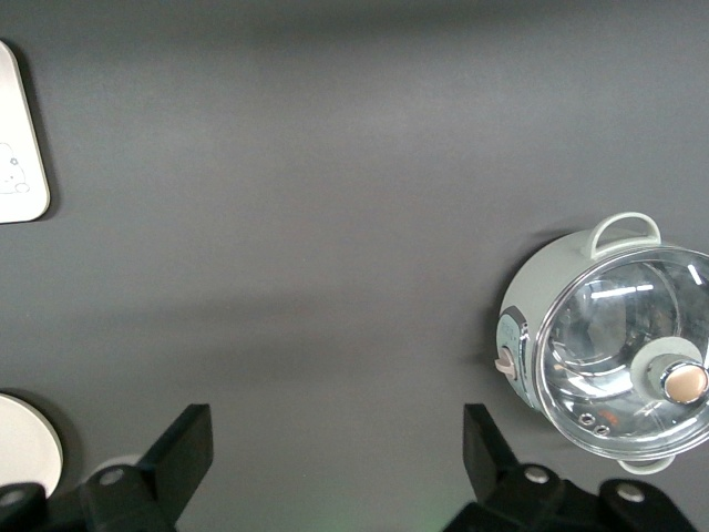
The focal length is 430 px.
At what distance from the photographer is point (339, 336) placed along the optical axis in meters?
0.59

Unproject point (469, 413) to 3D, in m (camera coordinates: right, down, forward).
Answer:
(0.036, 0.047, 0.137)

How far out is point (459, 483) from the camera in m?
0.64

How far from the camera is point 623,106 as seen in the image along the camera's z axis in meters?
0.52

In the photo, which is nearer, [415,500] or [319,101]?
[319,101]

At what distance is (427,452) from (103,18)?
2.328ft

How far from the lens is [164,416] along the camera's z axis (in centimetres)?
62.2

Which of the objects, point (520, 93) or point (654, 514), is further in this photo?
point (520, 93)

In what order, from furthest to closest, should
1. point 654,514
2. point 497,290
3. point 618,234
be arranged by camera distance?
point 497,290, point 618,234, point 654,514

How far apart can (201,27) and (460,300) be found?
18.45 inches

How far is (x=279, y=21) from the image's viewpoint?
19.78 inches

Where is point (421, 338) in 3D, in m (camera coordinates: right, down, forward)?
(0.088, 0.097, 0.591)

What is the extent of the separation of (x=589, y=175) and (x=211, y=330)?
53.9 cm

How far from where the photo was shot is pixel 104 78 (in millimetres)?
519

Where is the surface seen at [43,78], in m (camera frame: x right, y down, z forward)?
(-0.384, -0.232, 0.520)

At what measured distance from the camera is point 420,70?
51.2 centimetres

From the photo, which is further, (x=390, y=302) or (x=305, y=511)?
(x=305, y=511)

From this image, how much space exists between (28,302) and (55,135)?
0.758ft

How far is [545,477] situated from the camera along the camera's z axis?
0.10 m

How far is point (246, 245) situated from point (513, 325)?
346 mm

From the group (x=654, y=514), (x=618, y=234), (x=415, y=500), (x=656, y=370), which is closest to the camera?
(x=654, y=514)

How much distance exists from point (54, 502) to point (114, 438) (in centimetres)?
62.9

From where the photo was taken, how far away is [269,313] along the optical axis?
1.917 feet
